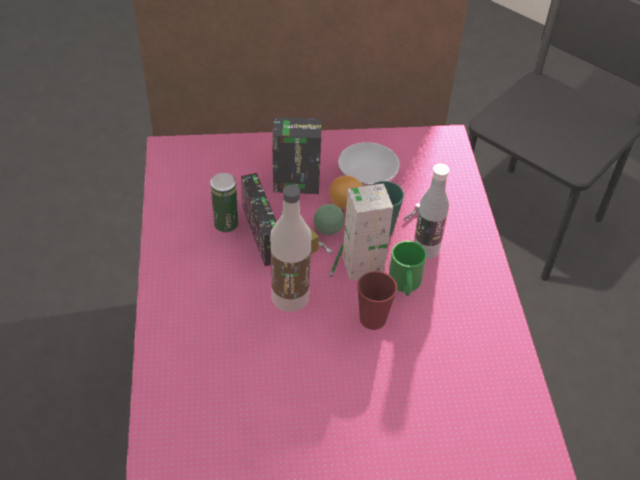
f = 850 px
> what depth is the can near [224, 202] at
1.75 meters
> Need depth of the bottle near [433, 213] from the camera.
1.69 meters
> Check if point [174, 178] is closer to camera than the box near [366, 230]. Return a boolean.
false
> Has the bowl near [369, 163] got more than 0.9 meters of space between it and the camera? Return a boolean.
true
